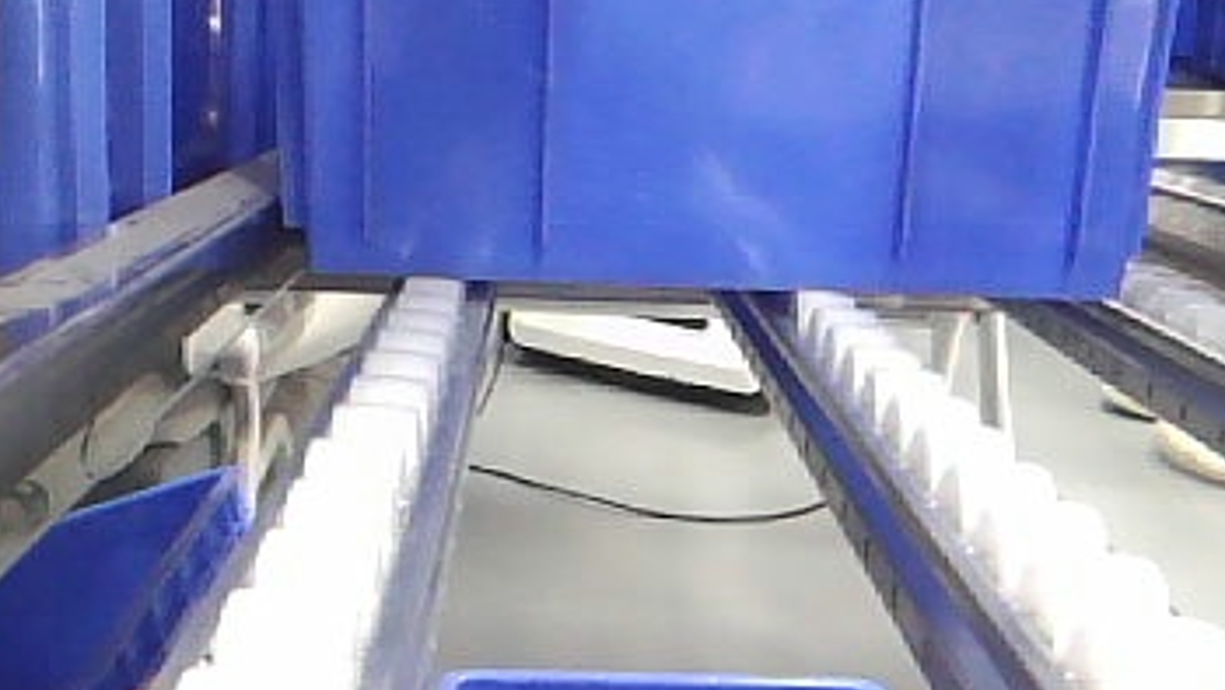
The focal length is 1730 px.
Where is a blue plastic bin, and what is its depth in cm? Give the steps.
Position in the image: (715, 47)
Edge pixels: (289, 28), (1163, 66)
Size in pixels = √((1163 - 289)² + (66 - 28)²) = 875 px
True size ≈ 32.7 cm
Distance = focal length × true size / size in pixels = 1730 × 32.7 / 875 = 64.7 cm
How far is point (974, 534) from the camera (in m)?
0.394
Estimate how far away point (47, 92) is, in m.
0.590
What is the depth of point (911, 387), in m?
0.500
